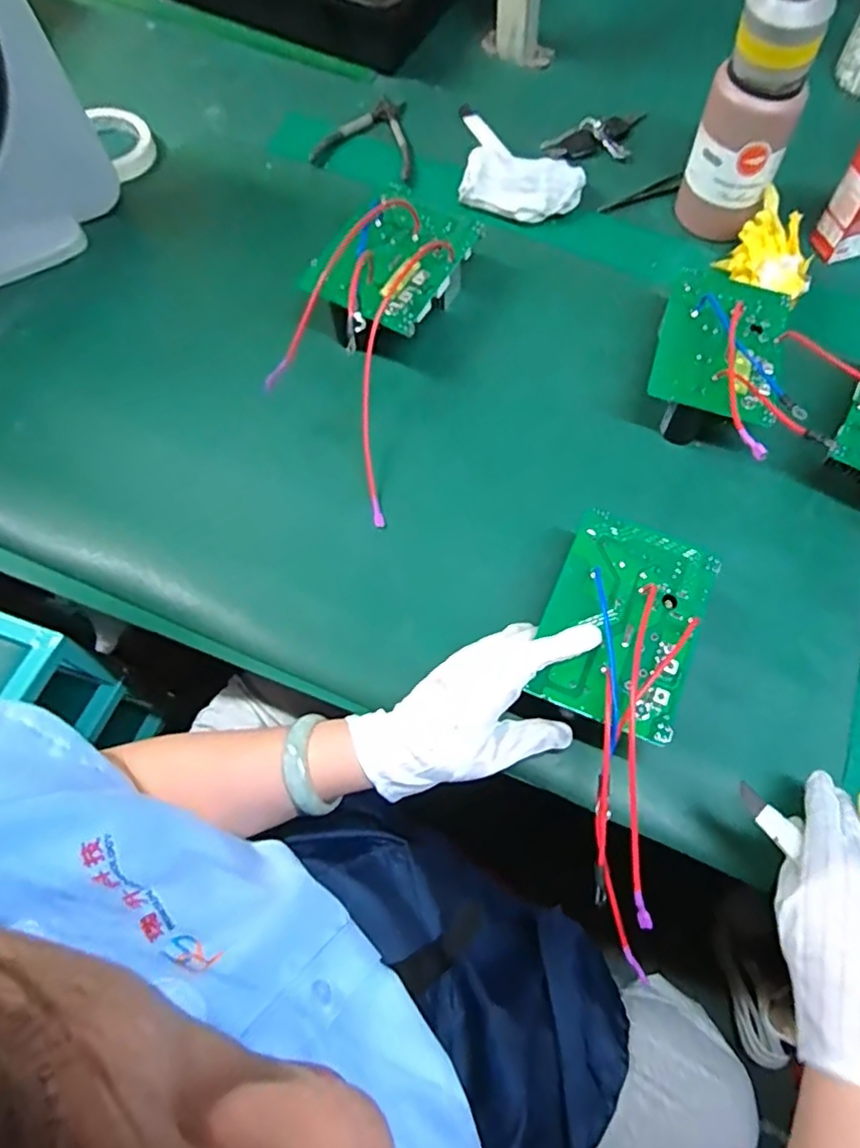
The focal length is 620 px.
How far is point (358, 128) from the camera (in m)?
0.69
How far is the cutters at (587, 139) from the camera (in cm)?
72.6
